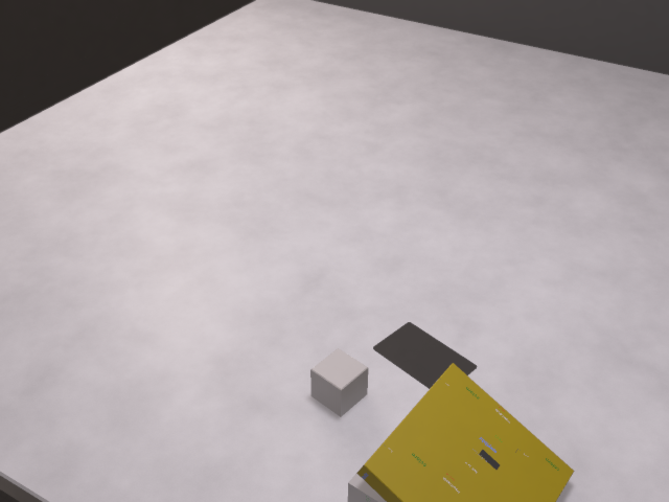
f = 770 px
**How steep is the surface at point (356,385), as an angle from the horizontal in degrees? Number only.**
89

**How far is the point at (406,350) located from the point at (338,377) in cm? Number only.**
10.0

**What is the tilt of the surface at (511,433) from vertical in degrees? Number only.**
67

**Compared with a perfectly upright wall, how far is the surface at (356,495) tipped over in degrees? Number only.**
1

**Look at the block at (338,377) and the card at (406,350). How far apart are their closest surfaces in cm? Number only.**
4.5

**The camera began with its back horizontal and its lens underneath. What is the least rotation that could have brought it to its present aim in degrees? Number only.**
53

